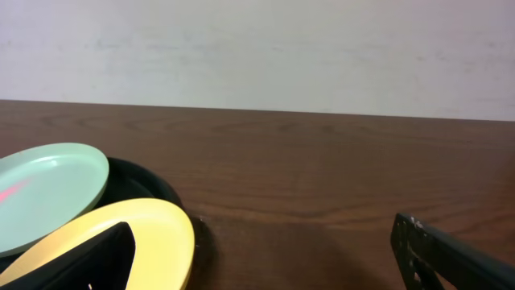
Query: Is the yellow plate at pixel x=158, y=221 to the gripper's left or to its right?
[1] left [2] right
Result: 1
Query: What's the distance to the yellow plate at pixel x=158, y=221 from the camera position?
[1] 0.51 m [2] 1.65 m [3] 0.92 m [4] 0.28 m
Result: 4
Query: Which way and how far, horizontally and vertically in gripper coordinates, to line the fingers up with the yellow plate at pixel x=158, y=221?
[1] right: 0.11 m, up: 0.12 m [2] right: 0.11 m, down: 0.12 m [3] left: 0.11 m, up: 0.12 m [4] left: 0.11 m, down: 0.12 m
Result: 4
